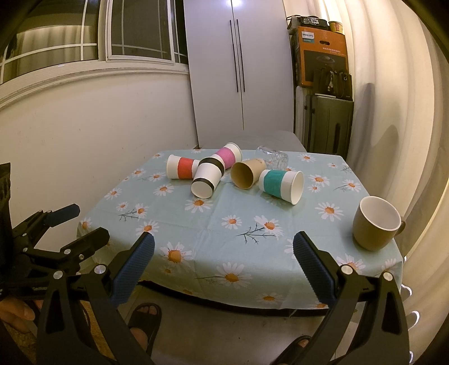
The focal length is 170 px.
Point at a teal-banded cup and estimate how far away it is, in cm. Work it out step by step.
Pixel: (286, 185)
Opposite edges: (280, 197), (281, 170)
Size in the image = √((281 − 280)² + (197 − 170)²) = 27 px
True size ≈ 5.8 cm
Distance from the camera = focal length × true size / size in the image = 170 × 5.8 / 27 = 36.5 cm
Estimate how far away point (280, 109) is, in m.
1.449
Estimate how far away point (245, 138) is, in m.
0.914
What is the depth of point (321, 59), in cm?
87.3
